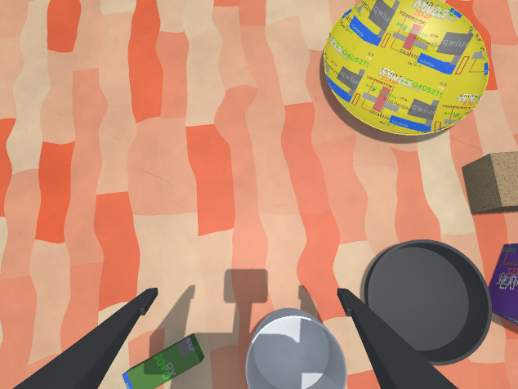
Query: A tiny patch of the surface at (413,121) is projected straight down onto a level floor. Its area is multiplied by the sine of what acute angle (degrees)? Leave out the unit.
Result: 63
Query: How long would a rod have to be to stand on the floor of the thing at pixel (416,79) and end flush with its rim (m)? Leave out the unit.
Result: 0.021
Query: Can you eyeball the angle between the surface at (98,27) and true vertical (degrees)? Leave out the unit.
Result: 90
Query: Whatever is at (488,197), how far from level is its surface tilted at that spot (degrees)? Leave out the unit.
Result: 90
